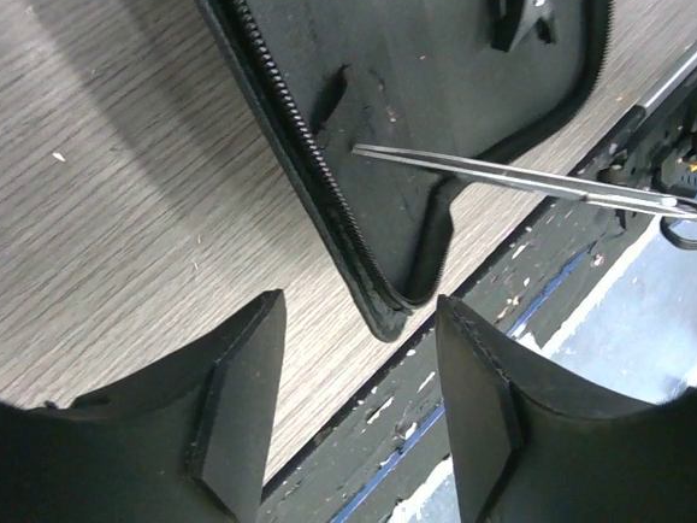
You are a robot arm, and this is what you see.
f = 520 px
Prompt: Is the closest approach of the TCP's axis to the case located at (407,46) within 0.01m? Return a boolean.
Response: false

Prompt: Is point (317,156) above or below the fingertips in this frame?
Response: above

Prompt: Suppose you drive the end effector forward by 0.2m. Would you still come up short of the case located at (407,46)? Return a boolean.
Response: false

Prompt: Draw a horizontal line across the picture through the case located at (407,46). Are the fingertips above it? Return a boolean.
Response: false

